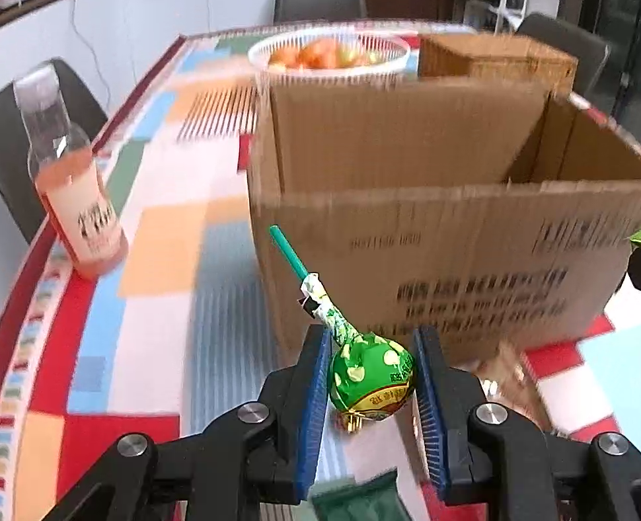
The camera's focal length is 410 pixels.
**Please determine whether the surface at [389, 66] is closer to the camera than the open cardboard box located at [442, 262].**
no

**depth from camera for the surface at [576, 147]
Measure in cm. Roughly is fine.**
26 centimetres

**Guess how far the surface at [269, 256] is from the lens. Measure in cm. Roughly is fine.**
18 centimetres

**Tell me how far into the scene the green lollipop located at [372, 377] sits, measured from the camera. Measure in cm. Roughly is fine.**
10 centimetres

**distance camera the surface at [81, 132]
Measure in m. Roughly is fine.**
0.30 metres

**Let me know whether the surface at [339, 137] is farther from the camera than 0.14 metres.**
yes

